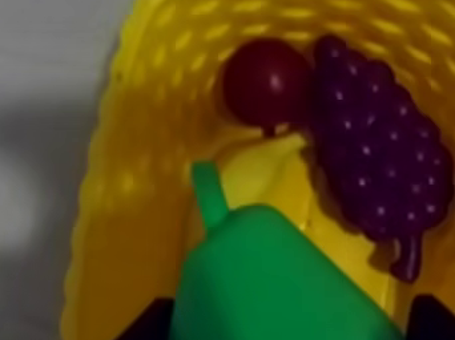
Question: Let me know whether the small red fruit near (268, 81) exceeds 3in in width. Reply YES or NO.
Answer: NO

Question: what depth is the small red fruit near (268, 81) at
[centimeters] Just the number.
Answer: 27.4

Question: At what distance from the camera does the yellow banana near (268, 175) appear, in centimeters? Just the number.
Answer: 28.4

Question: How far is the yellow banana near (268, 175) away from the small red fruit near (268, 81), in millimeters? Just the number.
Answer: 52

